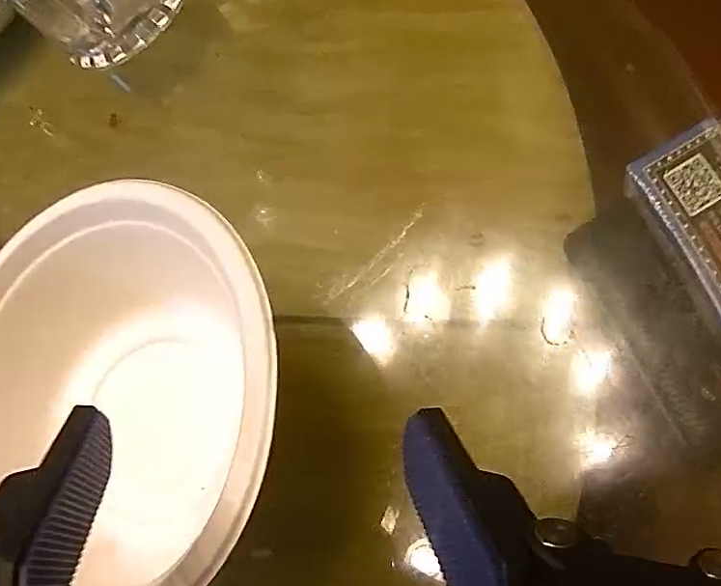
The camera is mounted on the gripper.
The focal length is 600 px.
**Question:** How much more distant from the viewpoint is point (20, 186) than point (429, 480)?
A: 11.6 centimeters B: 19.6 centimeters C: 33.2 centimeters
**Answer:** B: 19.6 centimeters

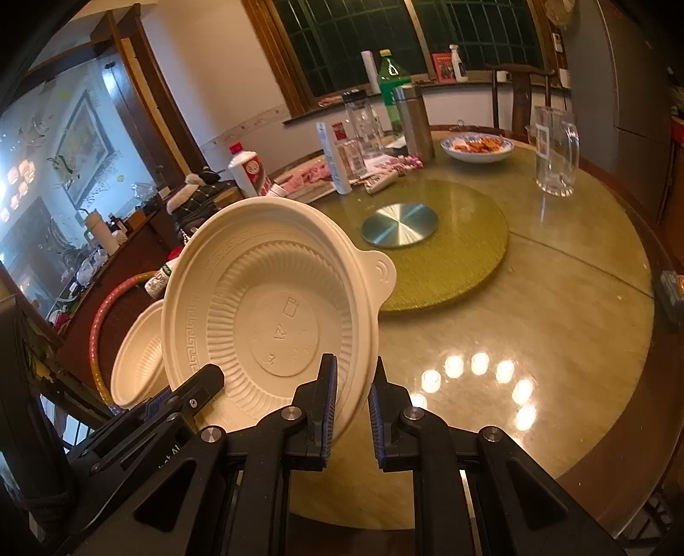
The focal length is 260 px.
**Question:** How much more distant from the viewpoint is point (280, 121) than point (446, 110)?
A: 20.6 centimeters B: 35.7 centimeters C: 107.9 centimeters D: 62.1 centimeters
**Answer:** A: 20.6 centimeters

